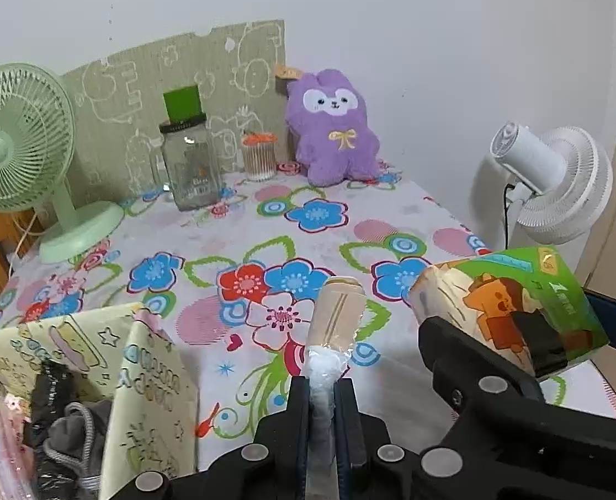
Input: What's the z-distance of the point at x=281, y=250 from the camera in cm? Leave out the unit.
Output: 38
Input: Between the point at x=296, y=441 and the point at x=244, y=107, which is at greater depth?
Output: point at x=244, y=107
Input: How far does the camera sit from the point at x=235, y=189 in cm? Leave out the unit.
Output: 55
Input: Please tell me the depth of the point at x=253, y=299 as seen from the camera. Give it in cm. Leave out the unit.
Output: 32
Input: Please compute the straight-line distance between the point at x=109, y=50 and the point at x=533, y=210. Give it in cm. Leave out the unit.
Output: 88
Input: Measure the straight-line distance from the point at x=235, y=189 to the point at x=281, y=250. Give it in cm. Leave out the unit.
Output: 21
Input: Judging by depth only, is the point at x=109, y=50 nearer to the viewer than the point at x=533, y=210?
Output: Yes.
